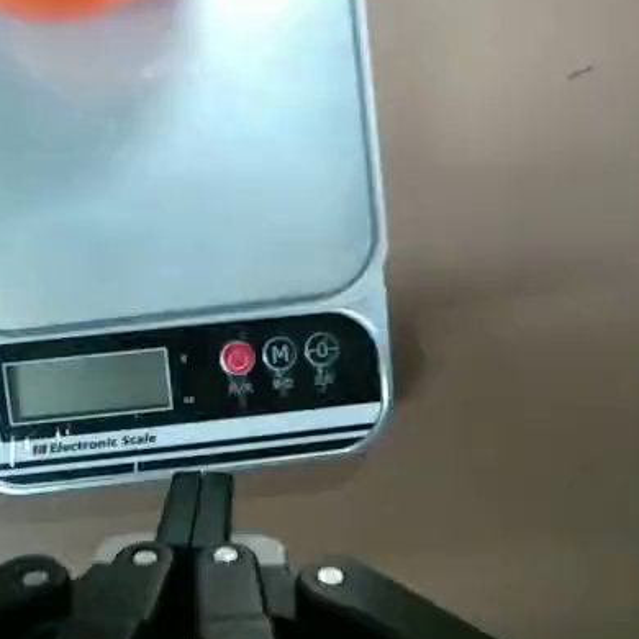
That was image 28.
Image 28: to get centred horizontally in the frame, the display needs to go right.
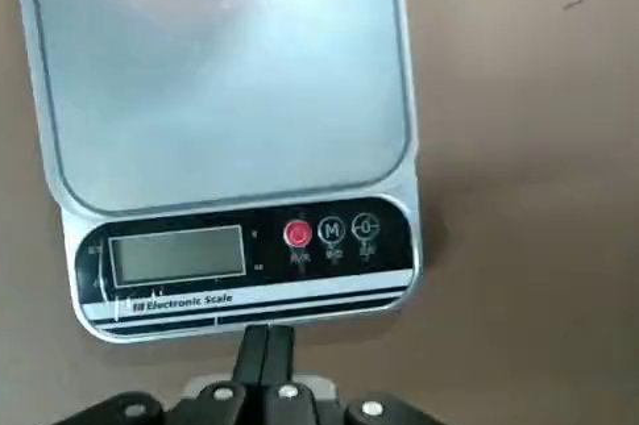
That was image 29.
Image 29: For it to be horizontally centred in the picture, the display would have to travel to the right.
